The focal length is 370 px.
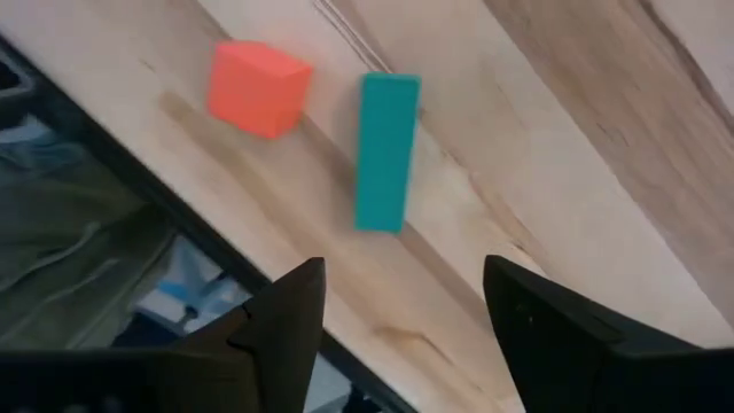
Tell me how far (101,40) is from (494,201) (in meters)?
0.21

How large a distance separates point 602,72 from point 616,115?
19mm

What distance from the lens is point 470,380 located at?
9.23 inches

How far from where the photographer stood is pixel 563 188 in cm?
16.9

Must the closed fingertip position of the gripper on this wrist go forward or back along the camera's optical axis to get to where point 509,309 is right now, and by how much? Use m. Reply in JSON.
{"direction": "back", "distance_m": 0.020}

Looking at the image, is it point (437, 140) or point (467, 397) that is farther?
point (467, 397)

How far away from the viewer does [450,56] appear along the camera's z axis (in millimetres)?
153

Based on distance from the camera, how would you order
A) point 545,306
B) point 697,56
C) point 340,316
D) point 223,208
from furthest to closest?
point 340,316
point 223,208
point 697,56
point 545,306

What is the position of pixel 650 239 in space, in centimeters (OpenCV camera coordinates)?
(12.9, 1.5, 17.2)

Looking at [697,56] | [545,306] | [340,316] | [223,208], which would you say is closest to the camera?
[545,306]

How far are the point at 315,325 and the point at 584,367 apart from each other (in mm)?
59

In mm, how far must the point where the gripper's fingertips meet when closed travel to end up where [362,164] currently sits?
74

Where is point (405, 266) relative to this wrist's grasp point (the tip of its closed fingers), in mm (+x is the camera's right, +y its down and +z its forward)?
(6, 14, 95)

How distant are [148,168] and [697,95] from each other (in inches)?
10.29

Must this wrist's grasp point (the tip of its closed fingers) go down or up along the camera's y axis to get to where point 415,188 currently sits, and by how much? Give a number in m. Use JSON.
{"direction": "up", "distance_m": 0.028}

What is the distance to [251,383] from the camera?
5.8 centimetres

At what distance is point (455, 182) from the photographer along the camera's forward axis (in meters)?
0.18

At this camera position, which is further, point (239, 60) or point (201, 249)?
point (201, 249)

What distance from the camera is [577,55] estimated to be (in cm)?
14.5

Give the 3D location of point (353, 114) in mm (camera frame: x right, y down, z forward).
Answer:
(-10, -43, 171)

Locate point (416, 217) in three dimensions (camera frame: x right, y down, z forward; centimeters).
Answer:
(2.1, 0.5, 19.0)

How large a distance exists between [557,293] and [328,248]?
144mm

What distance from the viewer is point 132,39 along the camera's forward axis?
17.6 cm

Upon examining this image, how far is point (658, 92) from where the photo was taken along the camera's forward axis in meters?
0.14

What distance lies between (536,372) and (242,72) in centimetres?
13.7

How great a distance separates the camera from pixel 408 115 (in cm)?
15.8
